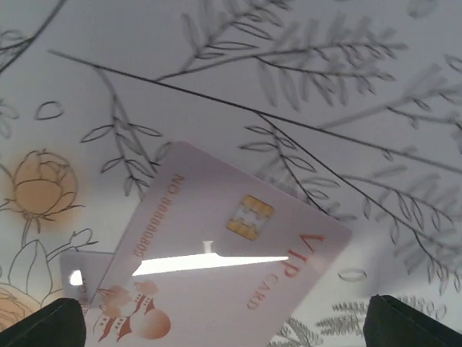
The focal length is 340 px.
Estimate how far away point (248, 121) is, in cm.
8.2
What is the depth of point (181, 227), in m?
0.093
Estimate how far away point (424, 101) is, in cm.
8.0
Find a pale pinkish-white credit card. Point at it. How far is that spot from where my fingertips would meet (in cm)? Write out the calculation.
Where the fingertips would meet: at (228, 317), depth ≈ 9.5 cm
Pale pinkish-white credit card: at (185, 319), depth ≈ 10.5 cm
Ahead = object depth - fingertip depth = 10.5 - 9.5 = 1.0 cm
Right of the fingertips ≈ -1.3 cm
Down from the fingertips ≈ 0.4 cm
Total distance = √(ahead² + right² + down²) = √(1.0² + (-1.3)² + 0.4²) = 1.7 cm
